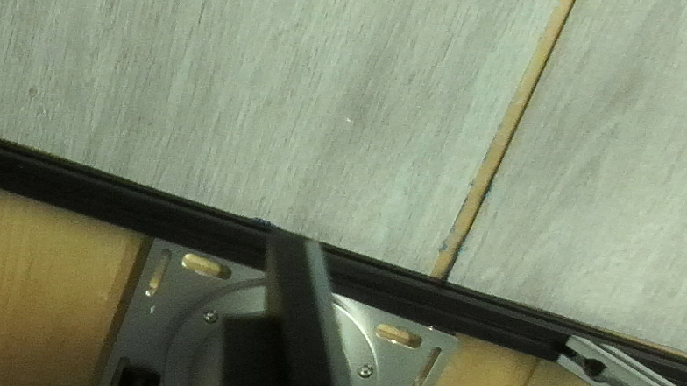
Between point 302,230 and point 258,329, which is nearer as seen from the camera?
point 258,329

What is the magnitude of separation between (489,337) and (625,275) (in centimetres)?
8.2

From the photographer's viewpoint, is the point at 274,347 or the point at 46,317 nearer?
the point at 274,347

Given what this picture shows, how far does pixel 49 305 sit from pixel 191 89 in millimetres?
155

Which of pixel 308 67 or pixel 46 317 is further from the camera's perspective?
pixel 46 317

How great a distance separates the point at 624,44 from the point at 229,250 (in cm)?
23.0

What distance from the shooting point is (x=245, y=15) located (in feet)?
1.615

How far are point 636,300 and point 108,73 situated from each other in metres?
0.322

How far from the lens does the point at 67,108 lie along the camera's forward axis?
499mm

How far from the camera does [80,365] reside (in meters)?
0.551

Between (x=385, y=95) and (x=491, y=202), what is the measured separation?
8.5cm

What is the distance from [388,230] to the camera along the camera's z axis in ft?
1.765

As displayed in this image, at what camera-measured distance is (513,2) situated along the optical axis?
50.1 cm

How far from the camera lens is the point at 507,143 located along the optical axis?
0.526m

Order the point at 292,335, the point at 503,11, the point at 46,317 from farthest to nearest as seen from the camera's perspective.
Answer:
the point at 46,317
the point at 503,11
the point at 292,335

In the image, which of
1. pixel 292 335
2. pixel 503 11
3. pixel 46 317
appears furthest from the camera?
pixel 46 317

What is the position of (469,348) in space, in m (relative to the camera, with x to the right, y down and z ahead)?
(0.072, 0.091, 0.561)

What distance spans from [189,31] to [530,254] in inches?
8.86

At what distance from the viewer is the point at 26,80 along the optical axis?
1.617 feet

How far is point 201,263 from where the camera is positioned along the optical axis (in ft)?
1.744

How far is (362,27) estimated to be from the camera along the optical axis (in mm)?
499

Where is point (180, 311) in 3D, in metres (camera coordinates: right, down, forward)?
(-0.095, 0.069, 0.540)

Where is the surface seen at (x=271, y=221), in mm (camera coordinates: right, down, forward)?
(-41, 16, 531)
